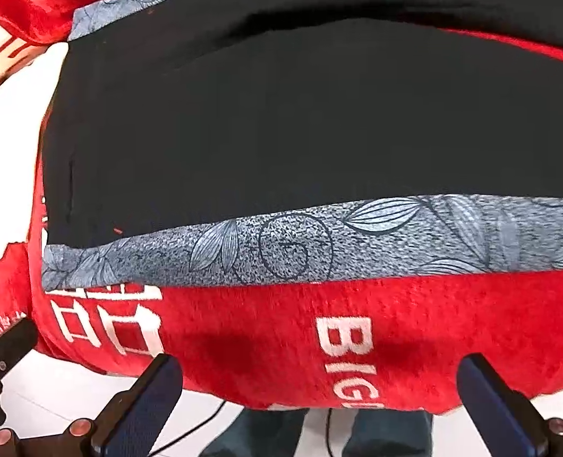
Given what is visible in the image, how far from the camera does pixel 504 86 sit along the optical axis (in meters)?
0.182

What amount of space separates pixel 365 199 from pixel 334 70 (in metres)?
0.099

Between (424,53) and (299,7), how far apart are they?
0.331 feet

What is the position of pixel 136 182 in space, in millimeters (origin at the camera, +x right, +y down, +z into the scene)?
(-123, -41, 257)

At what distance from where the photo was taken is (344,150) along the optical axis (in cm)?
21.0

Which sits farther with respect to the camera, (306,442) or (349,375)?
(306,442)

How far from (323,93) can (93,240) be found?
0.778ft

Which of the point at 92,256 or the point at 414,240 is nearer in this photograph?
the point at 414,240

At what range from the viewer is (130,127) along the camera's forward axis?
0.868ft

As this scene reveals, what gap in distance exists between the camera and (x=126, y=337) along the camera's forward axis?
291mm

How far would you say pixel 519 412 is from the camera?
0.060 meters

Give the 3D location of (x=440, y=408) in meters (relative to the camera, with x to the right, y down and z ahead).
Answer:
(0.138, 0.158, 0.232)

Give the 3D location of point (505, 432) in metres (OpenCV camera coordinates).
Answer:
(0.060, 0.055, 0.060)

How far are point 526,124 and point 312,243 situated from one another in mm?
178

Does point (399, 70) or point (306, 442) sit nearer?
point (399, 70)

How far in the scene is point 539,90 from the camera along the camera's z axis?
0.174 meters

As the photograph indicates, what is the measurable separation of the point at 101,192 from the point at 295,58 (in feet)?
0.667

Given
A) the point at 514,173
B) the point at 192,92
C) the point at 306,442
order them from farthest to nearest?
the point at 306,442 → the point at 192,92 → the point at 514,173

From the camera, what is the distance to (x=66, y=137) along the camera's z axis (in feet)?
0.976

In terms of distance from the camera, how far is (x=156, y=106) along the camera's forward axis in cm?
25.7

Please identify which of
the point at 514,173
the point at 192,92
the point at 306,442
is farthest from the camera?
the point at 306,442

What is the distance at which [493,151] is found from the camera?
18.2 cm

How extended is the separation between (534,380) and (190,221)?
31.5 cm
